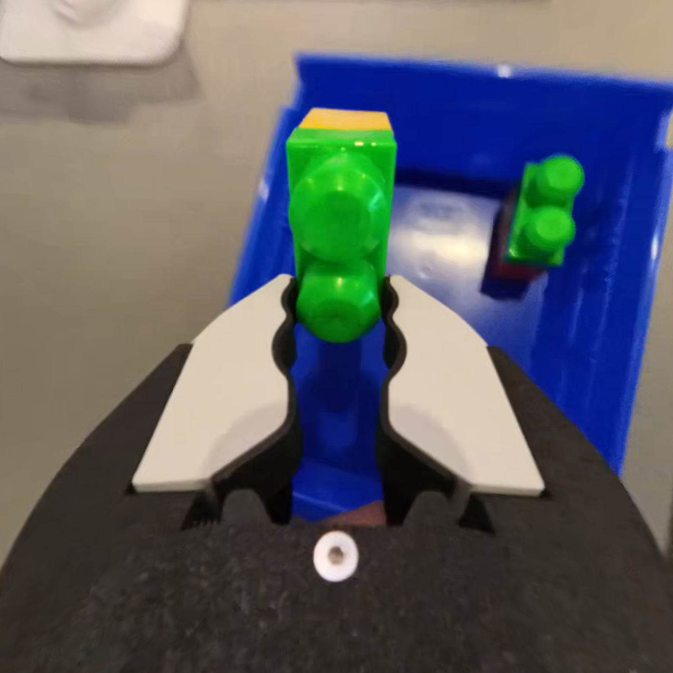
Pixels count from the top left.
> At what distance from the camera does the point at (561, 476) appear?
a) 308 mm
b) 670 mm
c) 65 mm
d) 142 mm
c
> From where this photo was taken, how far away is the point at (61, 97)?
a) 360 mm
b) 509 mm
a
> Say the depth of the point at (245, 227).
a) 147 mm
b) 321 mm
b
> Depth check: which is nearer the camera, the point at (36, 103) or the point at (520, 19)?
a) the point at (36, 103)
b) the point at (520, 19)
b
> what depth is the point at (409, 176) at
a) 293 mm
b) 149 mm
c) 577 mm
a
> What's the range from the camera to the point at (658, 428)?
a) 261 mm
b) 469 mm
a
